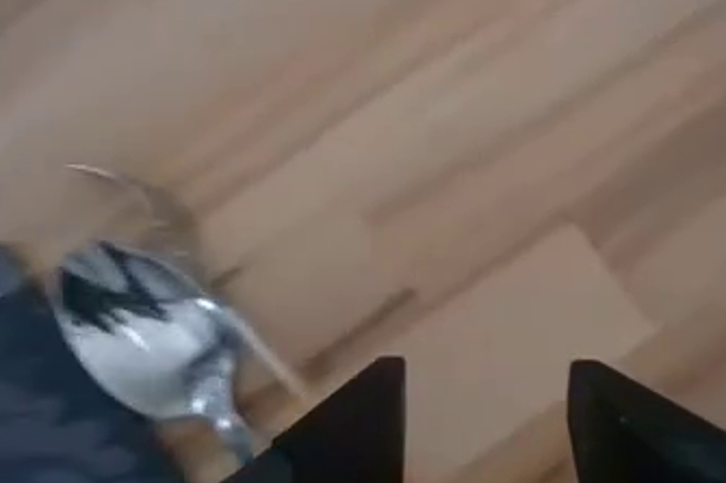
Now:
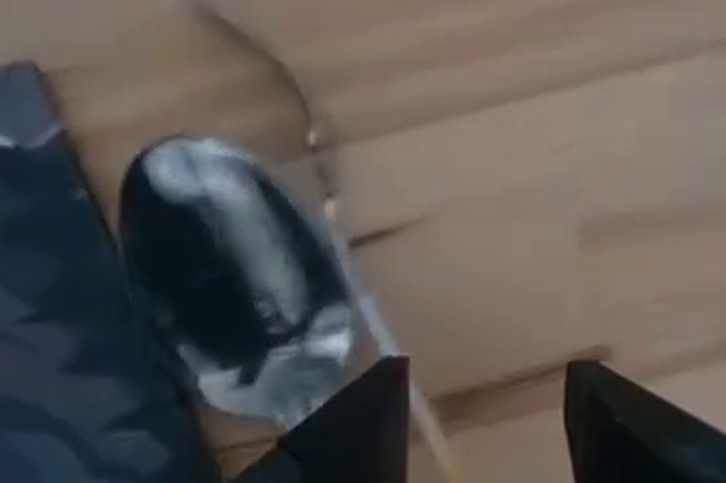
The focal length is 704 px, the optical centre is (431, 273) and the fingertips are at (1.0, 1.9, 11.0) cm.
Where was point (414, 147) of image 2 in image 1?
[242, 207]
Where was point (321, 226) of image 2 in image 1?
[194, 279]
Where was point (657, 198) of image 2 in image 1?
[414, 176]
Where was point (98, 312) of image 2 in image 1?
[70, 381]
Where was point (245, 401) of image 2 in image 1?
[175, 408]
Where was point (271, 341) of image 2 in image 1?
[180, 362]
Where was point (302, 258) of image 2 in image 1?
[186, 304]
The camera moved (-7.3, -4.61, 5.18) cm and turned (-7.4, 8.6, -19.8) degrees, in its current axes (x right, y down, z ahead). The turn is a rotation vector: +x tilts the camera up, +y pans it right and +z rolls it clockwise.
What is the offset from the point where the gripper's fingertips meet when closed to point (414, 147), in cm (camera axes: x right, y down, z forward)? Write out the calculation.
In image 1: (242, 207)
Lens distortion: small
Without the rotation = (242, 207) rotated by (7.4, -8.6, 19.8) degrees = (172, 25)
Shift in x = 172 − 414 = -242 px
Pixels from centre = 172 − 431 = -259 px
Depth = (focal length × move right − pixels from centre × move ahead) ÷ shift = (704 × (-7.3) − (-259) × 5.18) ÷ (-242) = (-5139.2 − (-1341.62)) ÷ (-242) = -3797.58 ÷ (-242) = 15.7 cm
Right of the camera = (x − centre x) × depth ÷ focal length = (414 − 431) × 15.7 ÷ 704 = -0.4 cm
Down from the camera = (y − centre y) × depth ÷ focal length = (147 − 273) × 15.7 ÷ 704 = -2.8 cm
Offset = (right, down, depth) − fingertips = (-0.4, -2.8, 15.7) − (1.0, 1.9, 11.0) = (-1.4, -4.7, 4.7) cm
Is that point where the fingertips would close? no
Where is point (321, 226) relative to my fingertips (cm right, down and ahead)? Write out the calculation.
In image 1: (194, 279)
Lens distortion: small
Without the rotation = (194, 279) rotated by (7.4, -8.6, 19.8) degrees = (96, 80)
Shift in x = 96 − 321 = -225 px
Pixels from centre = 96 − 431 = -335 px
Depth = (focal length × move right − pixels from centre × move ahead) ÷ shift = (704 × (-7.3) − (-335) × 5.18) ÷ (-225) = (-5139.2 − (-1735.3)) ÷ (-225) = -3403.9 ÷ (-225) = 15.1 cm
Right of the camera = (x − centre x) × depth ÷ focal length = (321 − 431) × 15.1 ÷ 704 = -2.4 cm
Down from the camera = (y − centre y) × depth ÷ focal length = (226 − 273) × 15.1 ÷ 704 = -1.0 cm
Offset = (right, down, depth) − fingertips = (-2.4, -1.0, 15.1) − (1.0, 1.9, 11.0) = (-3.4, -2.9, 4.1) cm
Is that point where the fingertips would close? no
